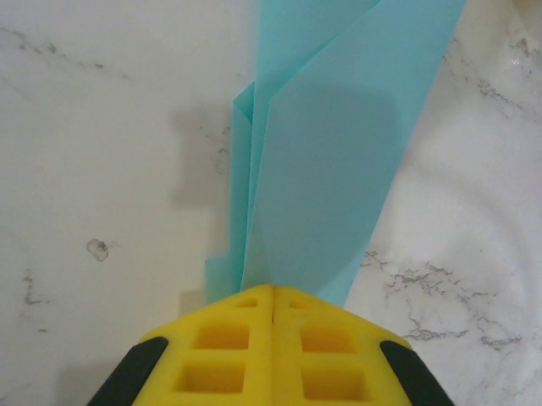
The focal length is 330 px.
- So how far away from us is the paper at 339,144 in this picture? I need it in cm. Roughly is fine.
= 11
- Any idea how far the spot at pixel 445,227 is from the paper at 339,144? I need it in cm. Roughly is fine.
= 6
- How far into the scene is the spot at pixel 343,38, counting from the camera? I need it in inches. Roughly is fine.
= 4
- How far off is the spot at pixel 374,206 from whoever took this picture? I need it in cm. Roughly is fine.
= 11
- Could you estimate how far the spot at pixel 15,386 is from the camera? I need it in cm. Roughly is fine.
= 7
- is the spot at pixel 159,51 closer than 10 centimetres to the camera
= yes
